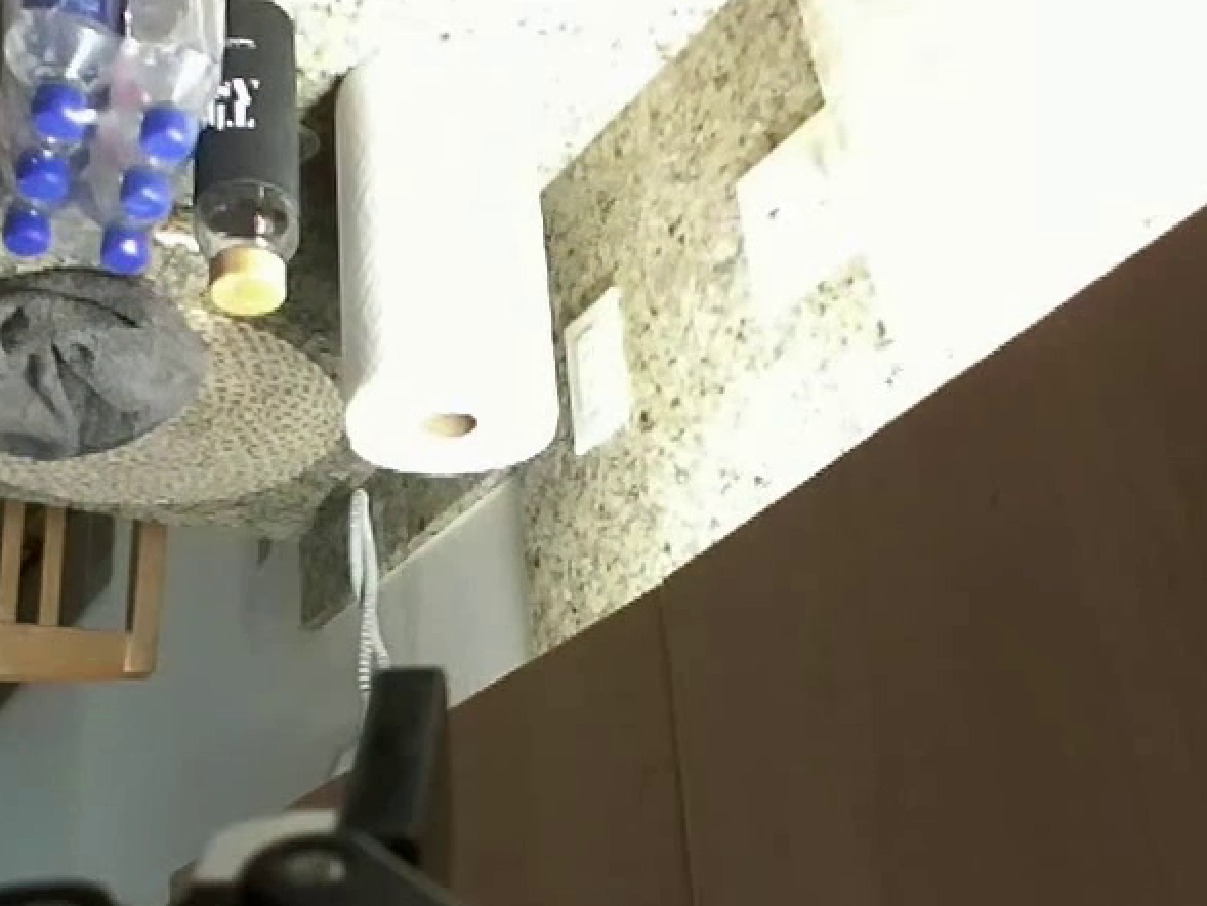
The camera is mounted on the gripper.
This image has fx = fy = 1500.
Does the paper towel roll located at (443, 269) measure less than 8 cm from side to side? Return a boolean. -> False
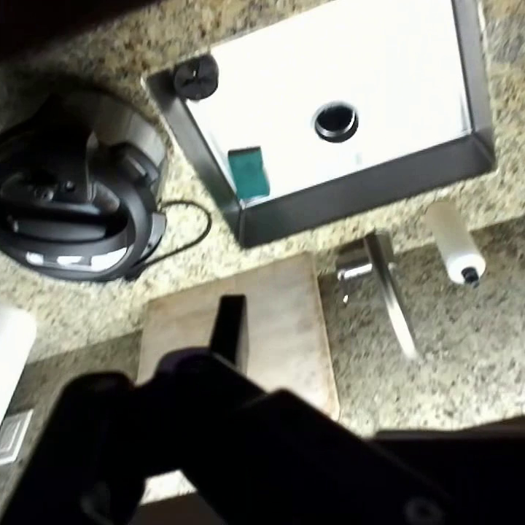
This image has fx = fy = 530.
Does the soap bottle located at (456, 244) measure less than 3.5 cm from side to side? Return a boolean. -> False
